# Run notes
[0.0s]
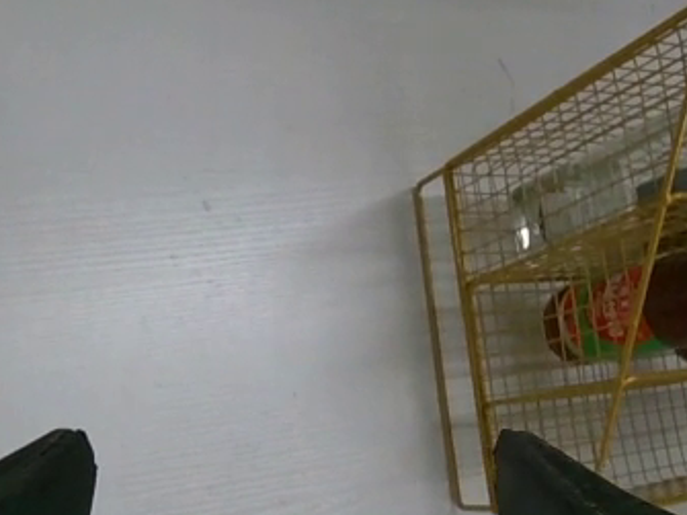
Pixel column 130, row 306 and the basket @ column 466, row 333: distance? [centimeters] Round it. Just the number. 20
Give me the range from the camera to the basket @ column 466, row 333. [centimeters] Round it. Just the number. 49
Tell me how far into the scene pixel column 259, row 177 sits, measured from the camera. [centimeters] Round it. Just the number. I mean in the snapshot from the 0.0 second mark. 50
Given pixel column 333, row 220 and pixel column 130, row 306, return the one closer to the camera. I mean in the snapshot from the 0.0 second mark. pixel column 130, row 306
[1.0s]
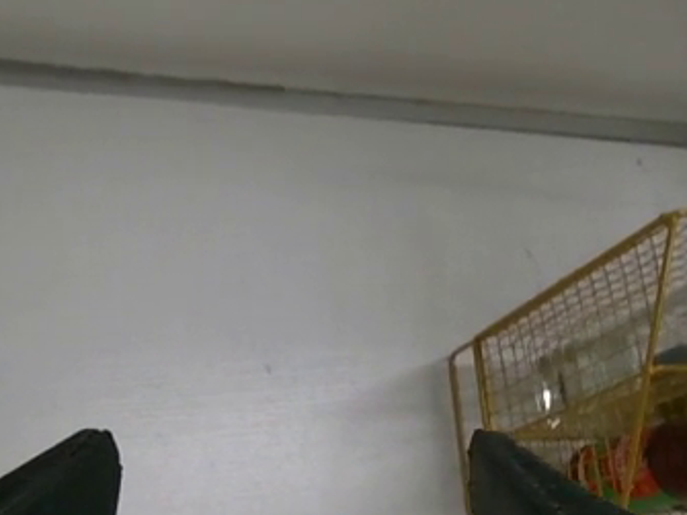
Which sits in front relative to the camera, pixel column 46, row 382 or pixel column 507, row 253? pixel column 46, row 382
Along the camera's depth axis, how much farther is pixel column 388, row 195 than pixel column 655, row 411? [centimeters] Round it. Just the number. 14
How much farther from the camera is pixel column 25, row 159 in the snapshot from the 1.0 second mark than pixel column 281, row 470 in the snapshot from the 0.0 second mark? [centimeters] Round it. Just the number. 9
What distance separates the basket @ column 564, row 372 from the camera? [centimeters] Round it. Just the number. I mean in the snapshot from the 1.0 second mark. 56
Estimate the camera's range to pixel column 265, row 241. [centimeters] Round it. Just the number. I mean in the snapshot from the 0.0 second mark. 49
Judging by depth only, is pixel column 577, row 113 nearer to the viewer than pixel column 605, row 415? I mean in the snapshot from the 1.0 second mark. no
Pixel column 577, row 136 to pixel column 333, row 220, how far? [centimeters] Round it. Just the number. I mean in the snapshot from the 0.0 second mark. 15
